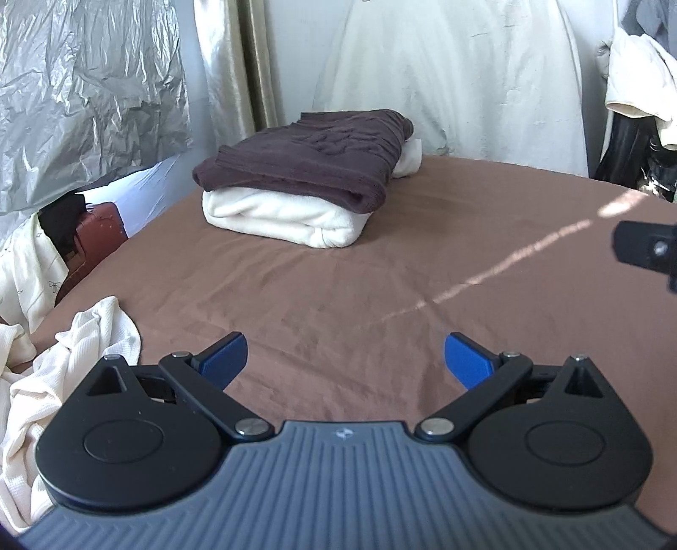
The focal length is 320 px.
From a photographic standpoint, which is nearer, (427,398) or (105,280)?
(427,398)

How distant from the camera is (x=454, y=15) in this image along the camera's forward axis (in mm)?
590

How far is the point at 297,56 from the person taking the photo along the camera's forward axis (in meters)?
1.027

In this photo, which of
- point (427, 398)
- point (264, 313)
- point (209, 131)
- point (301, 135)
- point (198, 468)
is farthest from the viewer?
point (209, 131)

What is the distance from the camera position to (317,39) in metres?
0.964

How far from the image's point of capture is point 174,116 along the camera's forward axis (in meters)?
0.814

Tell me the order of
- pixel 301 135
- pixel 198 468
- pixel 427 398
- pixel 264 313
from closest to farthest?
1. pixel 198 468
2. pixel 427 398
3. pixel 264 313
4. pixel 301 135

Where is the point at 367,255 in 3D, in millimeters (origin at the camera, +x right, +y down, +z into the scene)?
(32, -25, 392)

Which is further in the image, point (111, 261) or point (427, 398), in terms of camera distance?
point (111, 261)

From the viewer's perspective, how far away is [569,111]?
2.057ft

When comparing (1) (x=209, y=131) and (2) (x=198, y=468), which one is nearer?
(2) (x=198, y=468)

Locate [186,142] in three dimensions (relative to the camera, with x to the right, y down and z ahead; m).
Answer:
(-0.532, -0.457, 0.919)

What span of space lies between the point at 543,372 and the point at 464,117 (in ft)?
2.671

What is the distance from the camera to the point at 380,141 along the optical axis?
416 mm

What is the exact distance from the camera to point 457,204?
1.553ft

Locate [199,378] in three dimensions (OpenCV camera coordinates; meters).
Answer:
(-0.042, 0.030, 0.083)

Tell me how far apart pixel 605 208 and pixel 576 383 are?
595mm

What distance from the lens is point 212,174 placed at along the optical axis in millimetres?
412

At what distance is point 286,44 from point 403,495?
1381 mm

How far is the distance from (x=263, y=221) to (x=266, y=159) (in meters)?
0.096

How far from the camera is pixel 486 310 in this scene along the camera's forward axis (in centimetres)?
30.1

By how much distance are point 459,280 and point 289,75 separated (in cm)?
115.5

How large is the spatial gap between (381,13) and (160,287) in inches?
34.13
